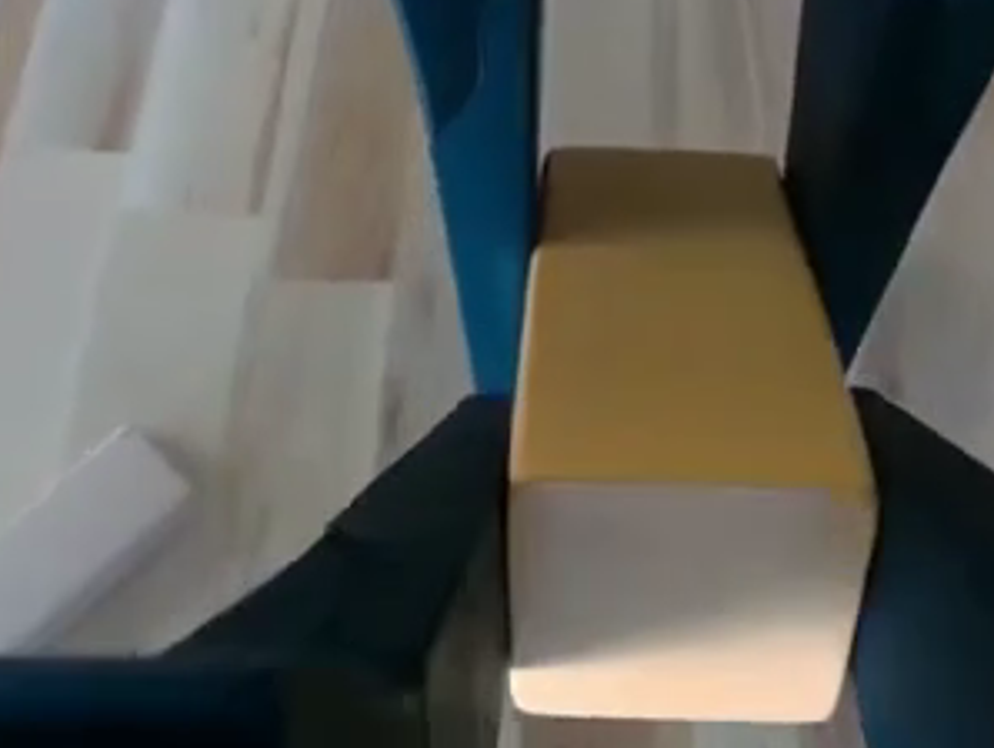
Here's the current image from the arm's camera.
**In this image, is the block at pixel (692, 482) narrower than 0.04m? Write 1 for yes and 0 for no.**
1

